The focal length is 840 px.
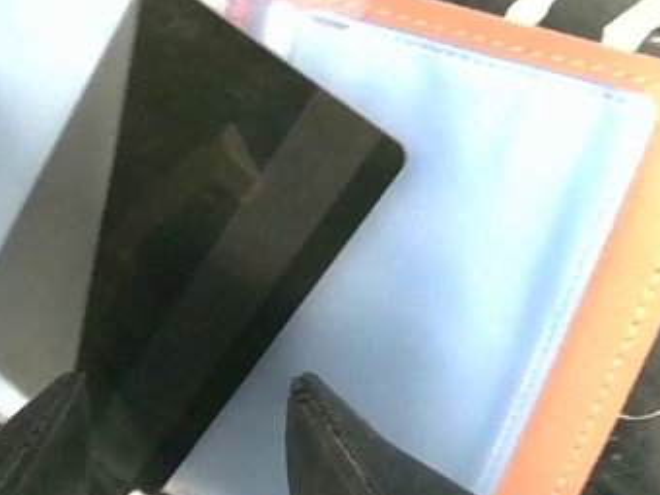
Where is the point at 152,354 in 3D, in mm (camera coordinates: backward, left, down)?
(-155, 34, 20)

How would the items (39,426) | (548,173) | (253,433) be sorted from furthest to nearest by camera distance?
1. (253,433)
2. (548,173)
3. (39,426)

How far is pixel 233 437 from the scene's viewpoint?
160mm

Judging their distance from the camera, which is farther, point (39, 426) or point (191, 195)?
point (191, 195)

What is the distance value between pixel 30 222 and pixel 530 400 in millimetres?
96

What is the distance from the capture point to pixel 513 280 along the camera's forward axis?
14.1 centimetres

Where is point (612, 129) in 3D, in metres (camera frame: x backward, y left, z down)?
(-0.133, -0.041, -0.017)

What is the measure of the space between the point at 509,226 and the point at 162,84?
62mm

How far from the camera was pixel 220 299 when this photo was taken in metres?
0.150

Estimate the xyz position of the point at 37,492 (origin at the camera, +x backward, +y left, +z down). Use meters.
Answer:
(-0.092, 0.034, 0.028)

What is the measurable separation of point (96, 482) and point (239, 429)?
0.145 ft

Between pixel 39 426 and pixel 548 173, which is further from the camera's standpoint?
pixel 548 173

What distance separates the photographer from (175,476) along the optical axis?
164 mm

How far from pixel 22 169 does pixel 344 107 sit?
0.207ft

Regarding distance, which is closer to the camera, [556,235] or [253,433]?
[556,235]

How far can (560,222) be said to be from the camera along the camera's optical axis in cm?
13.8

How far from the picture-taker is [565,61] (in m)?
0.135

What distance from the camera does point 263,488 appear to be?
6.39 inches

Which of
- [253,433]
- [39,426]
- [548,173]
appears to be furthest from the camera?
[253,433]

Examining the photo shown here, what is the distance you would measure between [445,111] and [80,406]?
0.241 feet

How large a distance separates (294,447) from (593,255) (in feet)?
0.181

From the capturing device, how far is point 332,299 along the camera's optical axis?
0.148 m

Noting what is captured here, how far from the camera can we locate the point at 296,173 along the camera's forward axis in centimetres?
14.2
